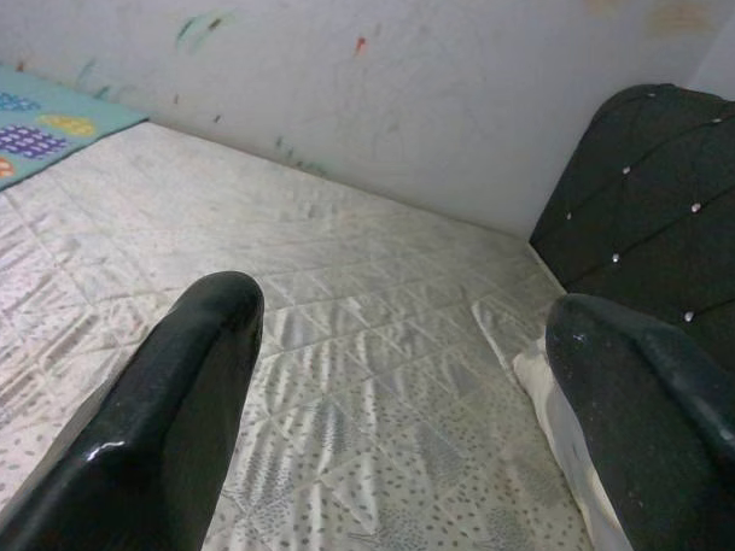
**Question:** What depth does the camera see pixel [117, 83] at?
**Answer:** The camera is 139.9 centimetres from pixel [117, 83].

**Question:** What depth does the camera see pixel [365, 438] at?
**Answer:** The camera is 65.3 centimetres from pixel [365, 438].

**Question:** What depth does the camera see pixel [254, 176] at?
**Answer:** The camera is 132.6 centimetres from pixel [254, 176].

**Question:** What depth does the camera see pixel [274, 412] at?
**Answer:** The camera is 64.0 centimetres from pixel [274, 412].

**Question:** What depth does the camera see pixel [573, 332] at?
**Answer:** The camera is 9.2 centimetres from pixel [573, 332].

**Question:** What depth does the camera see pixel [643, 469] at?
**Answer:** The camera is 7.0 centimetres from pixel [643, 469].

